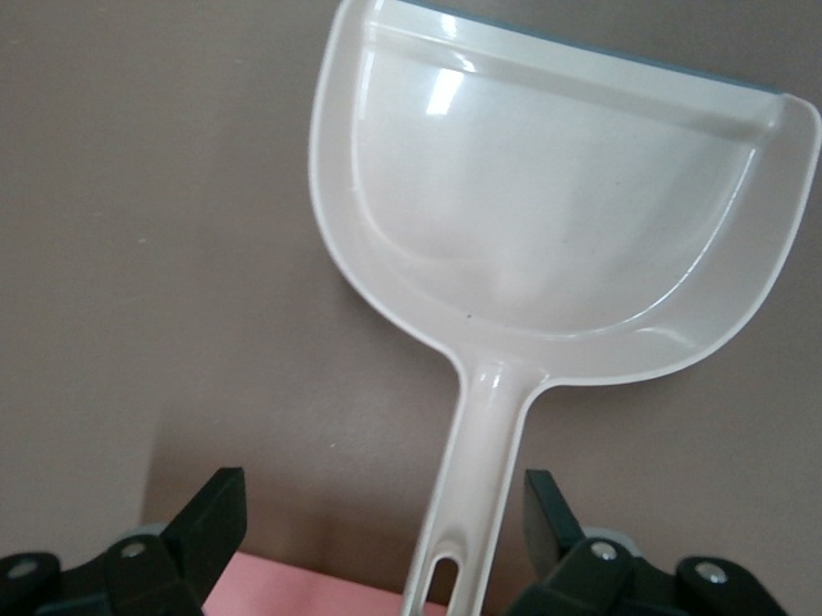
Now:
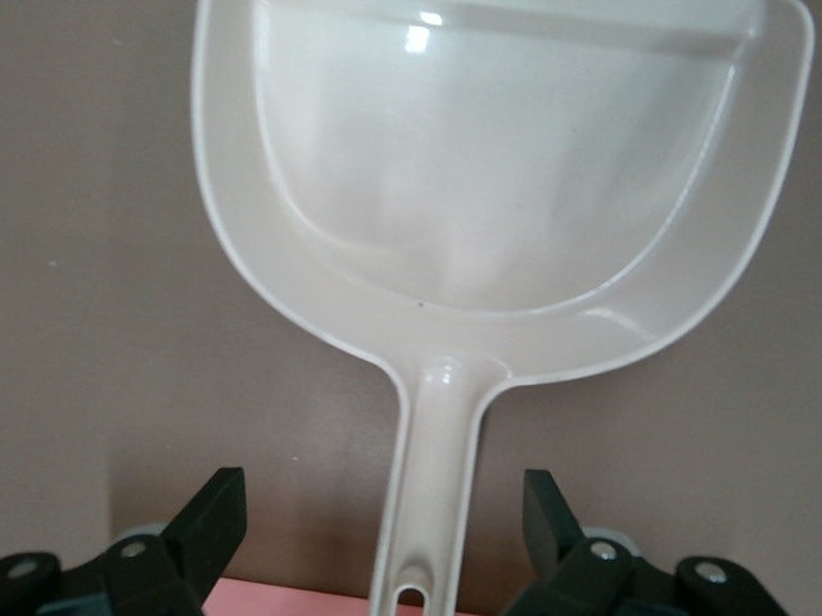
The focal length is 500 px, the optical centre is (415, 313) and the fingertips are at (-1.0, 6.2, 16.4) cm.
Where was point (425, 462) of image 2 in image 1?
[473, 446]
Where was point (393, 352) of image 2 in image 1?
[455, 346]
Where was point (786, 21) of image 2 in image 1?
[800, 117]
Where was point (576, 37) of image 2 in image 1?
[627, 109]
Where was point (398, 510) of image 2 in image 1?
[445, 487]
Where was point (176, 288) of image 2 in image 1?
[251, 274]
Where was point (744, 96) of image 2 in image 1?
[762, 174]
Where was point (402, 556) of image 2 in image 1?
[441, 529]
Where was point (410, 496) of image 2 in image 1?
[453, 478]
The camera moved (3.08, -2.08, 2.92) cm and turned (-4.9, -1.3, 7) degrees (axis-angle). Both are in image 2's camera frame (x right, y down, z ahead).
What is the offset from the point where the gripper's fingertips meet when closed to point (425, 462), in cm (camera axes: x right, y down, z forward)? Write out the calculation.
Same point in image 1: (473, 446)
Lens distortion: small
With the camera's turn undone = (473, 446) rotated by (4.9, 1.3, -7) degrees = (496, 393)
Parallax in x = 496 − 425 = 71 px
Pixels from centre = 496 − 415 = 81 px
Depth = (focal length × move right − pixels from centre × move ahead) / parallax = (500 × 3.08 − 81 × 2.92) / 71 = (1540 − 236.52) / 71 = 1303.48 / 71 = 18.4 cm
Right of the camera = (x − centre x) × depth / focal length = (425 − 415) × 18.4 / 500 = 0.4 cm
Down from the camera = (y − centre y) × depth / focal length = (462 − 313) × 18.4 / 500 = 5.5 cm
Offset = (right, down, depth) − fingertips = (0.4, 5.5, 18.4) − (-1.0, 6.2, 16.4) = (1.4, -0.7, 2.0) cm
Would closing now pinch that exact spot? no
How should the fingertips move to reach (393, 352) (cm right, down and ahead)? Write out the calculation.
Same point in image 1: (455, 346)
Lens distortion: small
With the camera's turn undone = (455, 346) rotated by (4.9, 1.3, -7) degrees = (467, 298)
Parallax in x = 467 − 393 = 74 px
Pixels from centre = 467 − 415 = 52 px
Depth = (focal length × move right − pixels from centre × move ahead) / parallax = (500 × 3.08 − 52 × 2.92) / 74 = (1540 − 151.84) / 74 = 1388.16 / 74 = 18.8 cm
Right of the camera = (x − centre x) × depth / focal length = (393 − 415) × 18.8 / 500 = -0.8 cm
Down from the camera = (y − centre y) × depth / focal length = (352 − 313) × 18.8 / 500 = 1.5 cm
Offset = (right, down, depth) − fingertips = (-0.8, 1.5, 18.8) − (-1.0, 6.2, 16.4) = (0.2, -4.7, 2.4) cm
Would closing now pinch that exact spot? no
